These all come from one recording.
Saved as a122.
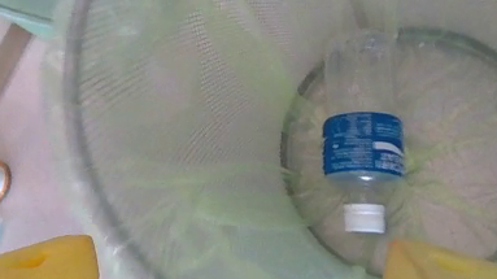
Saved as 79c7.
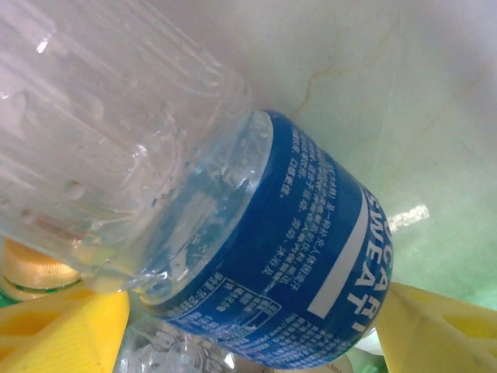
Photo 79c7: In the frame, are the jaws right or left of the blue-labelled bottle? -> right
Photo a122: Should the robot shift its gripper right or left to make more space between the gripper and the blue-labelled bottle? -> left
